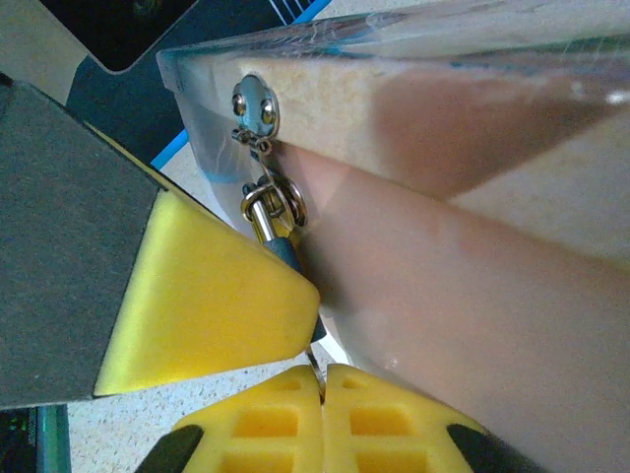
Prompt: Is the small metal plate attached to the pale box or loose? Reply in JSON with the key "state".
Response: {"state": "attached"}

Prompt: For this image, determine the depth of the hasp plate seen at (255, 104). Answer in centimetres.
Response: 8.0 centimetres

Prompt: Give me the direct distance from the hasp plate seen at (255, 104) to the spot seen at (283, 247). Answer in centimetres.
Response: 3.2 centimetres

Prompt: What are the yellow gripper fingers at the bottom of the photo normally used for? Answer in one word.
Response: Gripping

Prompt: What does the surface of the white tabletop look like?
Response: It is covered in fine speckles.

